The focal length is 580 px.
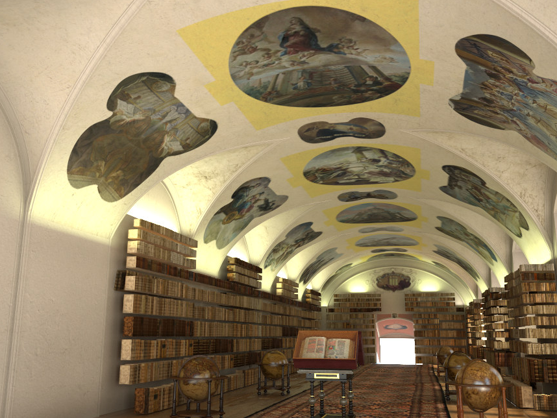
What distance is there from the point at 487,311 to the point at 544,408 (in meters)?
9.98

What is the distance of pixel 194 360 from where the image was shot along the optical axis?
12531mm

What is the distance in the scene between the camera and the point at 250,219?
70.9ft

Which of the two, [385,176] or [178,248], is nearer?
[178,248]

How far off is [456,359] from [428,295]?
23464mm

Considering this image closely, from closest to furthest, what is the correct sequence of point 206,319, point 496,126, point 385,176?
point 496,126 → point 206,319 → point 385,176

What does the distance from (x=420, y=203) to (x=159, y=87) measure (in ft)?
48.1

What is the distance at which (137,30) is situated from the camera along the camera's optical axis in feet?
32.7

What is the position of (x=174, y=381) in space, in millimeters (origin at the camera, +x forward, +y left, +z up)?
(12322, 2214, -3700)

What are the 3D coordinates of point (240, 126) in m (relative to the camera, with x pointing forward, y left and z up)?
(14.80, 0.98, 2.11)

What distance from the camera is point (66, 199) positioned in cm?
1230

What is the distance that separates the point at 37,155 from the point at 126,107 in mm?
1983

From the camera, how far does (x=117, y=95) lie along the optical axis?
1133 cm

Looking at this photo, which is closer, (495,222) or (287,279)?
(495,222)

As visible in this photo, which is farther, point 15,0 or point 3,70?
point 3,70

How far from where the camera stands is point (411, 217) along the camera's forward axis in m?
27.0

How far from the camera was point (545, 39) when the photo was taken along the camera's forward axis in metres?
8.75

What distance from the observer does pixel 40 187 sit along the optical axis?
11.4 metres

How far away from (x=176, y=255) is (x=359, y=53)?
8265 mm

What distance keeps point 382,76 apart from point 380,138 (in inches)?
167

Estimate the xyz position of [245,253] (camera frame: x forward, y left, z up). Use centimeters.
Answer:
(2576, 147, -199)

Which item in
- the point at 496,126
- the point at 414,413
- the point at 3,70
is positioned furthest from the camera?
the point at 414,413

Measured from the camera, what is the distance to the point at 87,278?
13.3m
